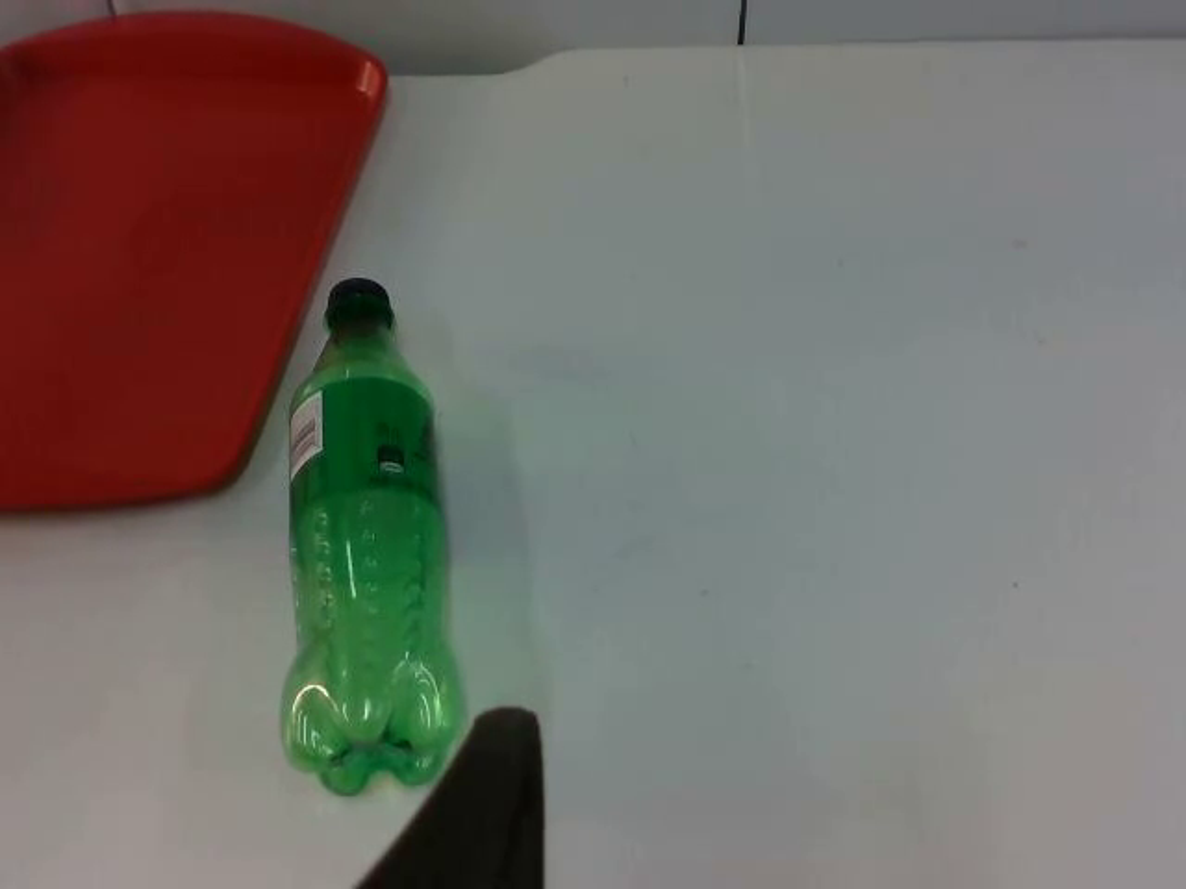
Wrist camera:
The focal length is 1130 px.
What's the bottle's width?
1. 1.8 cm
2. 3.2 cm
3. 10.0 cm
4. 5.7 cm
4.

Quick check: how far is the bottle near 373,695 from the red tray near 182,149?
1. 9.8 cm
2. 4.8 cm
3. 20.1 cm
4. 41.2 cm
4.

